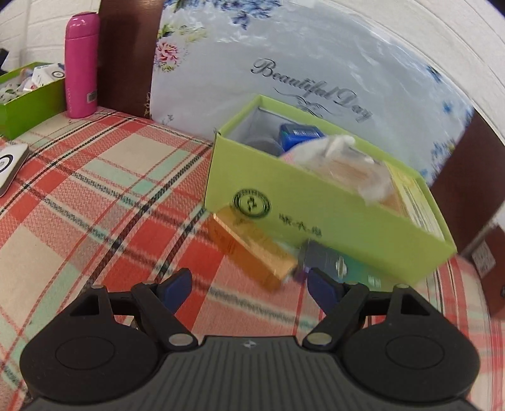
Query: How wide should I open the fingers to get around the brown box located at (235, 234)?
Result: around 4 cm
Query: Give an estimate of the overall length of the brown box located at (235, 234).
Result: around 8 cm
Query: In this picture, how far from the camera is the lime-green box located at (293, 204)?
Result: around 20 cm
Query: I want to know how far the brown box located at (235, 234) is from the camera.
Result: around 19 cm
